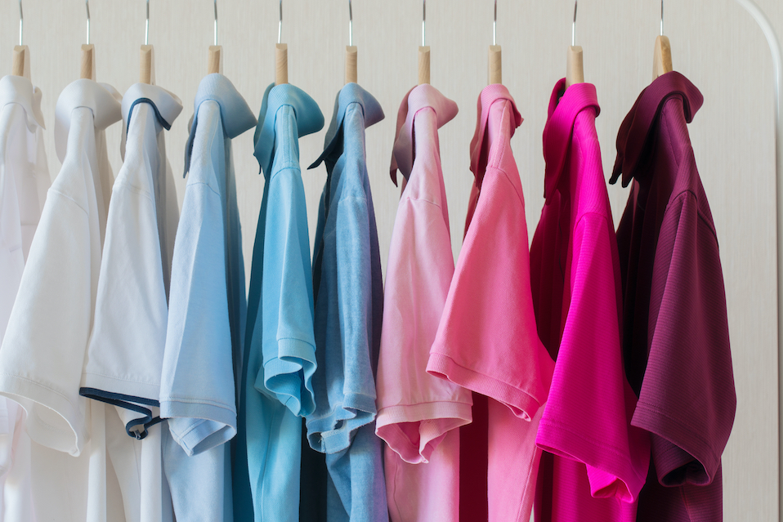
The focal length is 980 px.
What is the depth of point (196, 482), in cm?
77.6
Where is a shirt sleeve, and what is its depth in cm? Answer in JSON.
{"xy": [199, 320], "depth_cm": 74.9}
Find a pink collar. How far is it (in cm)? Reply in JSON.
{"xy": [563, 127], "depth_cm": 80.1}
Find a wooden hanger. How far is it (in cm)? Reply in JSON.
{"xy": [279, 46], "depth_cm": 84.7}
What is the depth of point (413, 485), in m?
0.79
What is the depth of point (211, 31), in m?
1.19
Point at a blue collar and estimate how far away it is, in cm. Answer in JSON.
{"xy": [226, 109], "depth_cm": 82.5}
